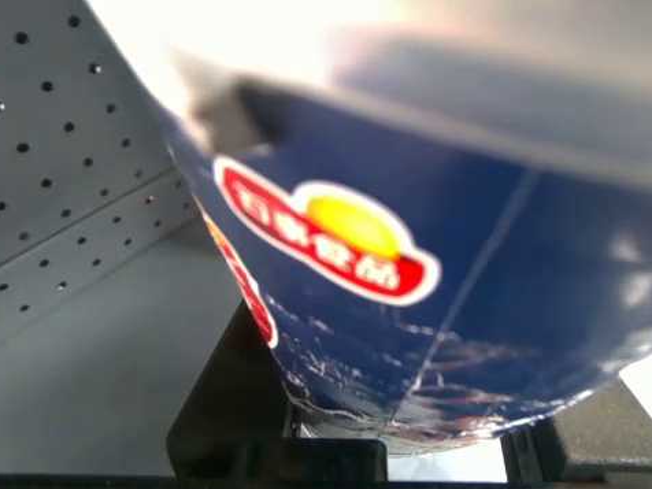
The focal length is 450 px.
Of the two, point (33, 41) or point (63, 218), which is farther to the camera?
point (63, 218)

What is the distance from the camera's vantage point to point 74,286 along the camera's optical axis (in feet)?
0.943

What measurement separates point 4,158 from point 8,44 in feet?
0.175

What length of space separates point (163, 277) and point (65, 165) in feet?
0.309

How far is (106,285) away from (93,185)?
71 mm

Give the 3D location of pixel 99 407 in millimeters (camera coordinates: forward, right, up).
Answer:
(255, -126, -91)

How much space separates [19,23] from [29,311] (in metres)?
0.157

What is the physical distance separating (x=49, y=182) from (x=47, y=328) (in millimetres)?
92

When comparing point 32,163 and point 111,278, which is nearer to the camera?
point 32,163

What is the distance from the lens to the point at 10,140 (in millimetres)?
224

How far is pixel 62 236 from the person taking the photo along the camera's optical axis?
26.7 cm

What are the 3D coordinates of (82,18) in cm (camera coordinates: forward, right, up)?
(21.9, -11.4, 10.7)

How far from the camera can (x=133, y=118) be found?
0.262 meters

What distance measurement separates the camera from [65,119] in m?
0.236

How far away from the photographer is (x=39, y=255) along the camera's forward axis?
26.2cm

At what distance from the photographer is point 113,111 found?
0.826 feet

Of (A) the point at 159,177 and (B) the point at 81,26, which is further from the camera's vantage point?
(A) the point at 159,177

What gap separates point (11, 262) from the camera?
0.830 feet

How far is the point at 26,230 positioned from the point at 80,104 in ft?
0.245

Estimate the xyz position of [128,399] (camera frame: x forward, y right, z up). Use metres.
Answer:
(0.259, -0.112, -0.088)

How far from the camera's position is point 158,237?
0.317 metres
